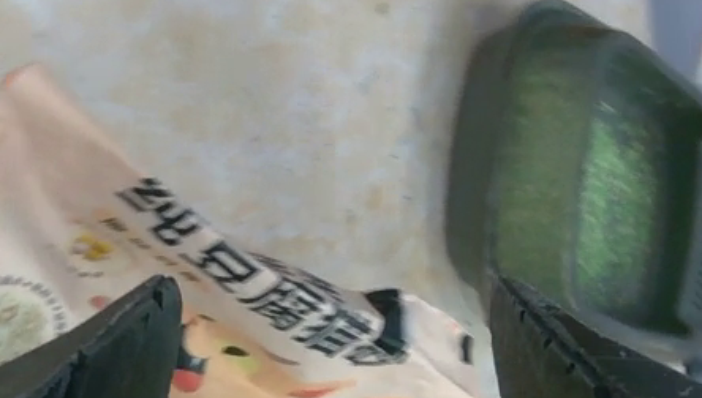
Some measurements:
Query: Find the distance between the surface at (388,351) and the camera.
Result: 30.4 centimetres
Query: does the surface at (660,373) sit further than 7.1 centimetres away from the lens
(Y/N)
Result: Y
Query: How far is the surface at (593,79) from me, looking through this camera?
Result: 47.4 centimetres
